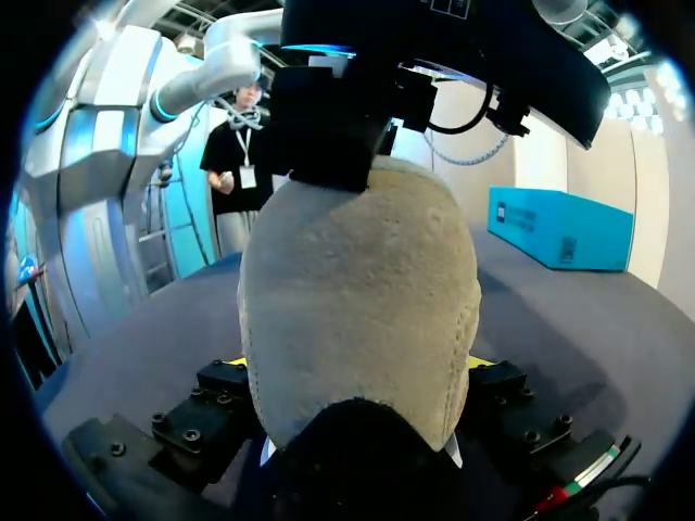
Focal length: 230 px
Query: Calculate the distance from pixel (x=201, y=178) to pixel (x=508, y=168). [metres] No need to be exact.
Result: That's roughly 2.94 m.
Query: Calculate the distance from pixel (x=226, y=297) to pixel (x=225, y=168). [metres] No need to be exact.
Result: That's roughly 1.01 m.
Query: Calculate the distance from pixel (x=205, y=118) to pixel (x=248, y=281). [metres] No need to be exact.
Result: That's roughly 2.97 m.
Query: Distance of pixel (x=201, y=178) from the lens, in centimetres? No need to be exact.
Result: I'd say 194 cm.
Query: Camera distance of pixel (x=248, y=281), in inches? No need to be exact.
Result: Looks like 2 in.
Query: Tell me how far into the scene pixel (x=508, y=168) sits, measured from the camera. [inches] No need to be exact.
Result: Estimated at 52 in.
